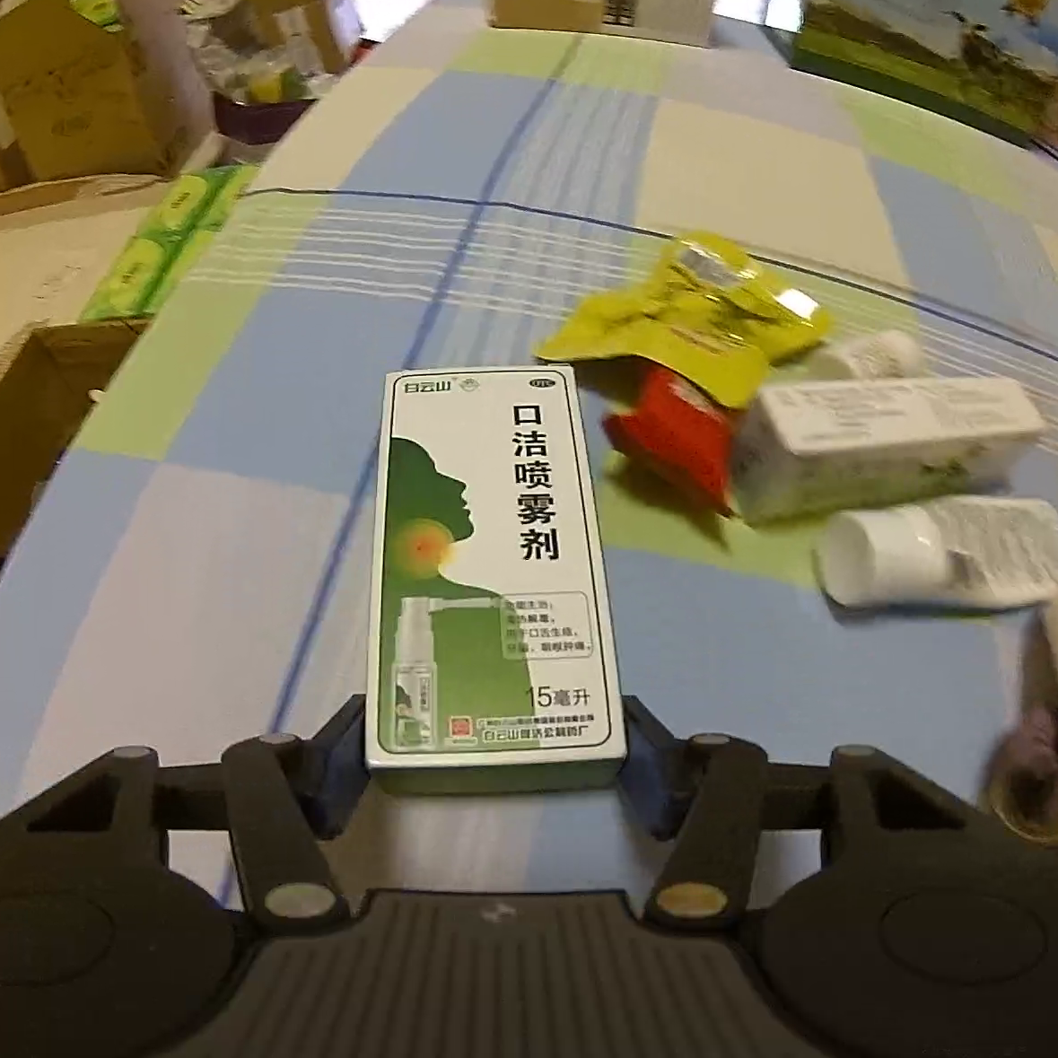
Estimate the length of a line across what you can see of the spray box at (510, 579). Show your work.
Real size ≈ 5.2 cm
Opposite edges: (372, 585), (604, 575)
Size in the image = √((604 - 372)² + (585 - 575)²) = 232 px
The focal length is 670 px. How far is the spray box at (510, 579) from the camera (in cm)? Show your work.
Depth = focal length × real size / size in the image = 670 × 5.2 / 232 = 15.0 cm
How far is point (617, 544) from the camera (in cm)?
19.5
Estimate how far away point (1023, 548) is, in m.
0.187
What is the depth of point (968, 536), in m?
0.179
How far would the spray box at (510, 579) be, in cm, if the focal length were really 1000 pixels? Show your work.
Depth = focal length × real size / size in the image = 1000 × 5.2 / 232 = 22.4 cm
